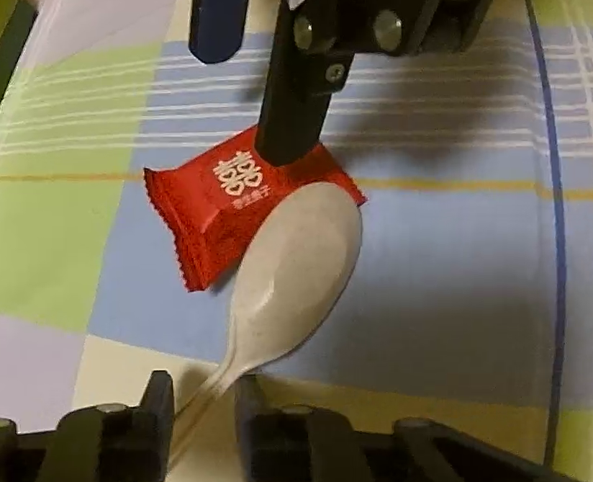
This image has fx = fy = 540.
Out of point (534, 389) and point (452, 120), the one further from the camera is point (452, 120).
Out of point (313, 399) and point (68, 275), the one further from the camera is point (68, 275).
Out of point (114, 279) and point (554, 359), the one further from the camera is point (114, 279).
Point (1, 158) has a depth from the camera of 0.26 m.
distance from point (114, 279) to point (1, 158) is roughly 0.12 m
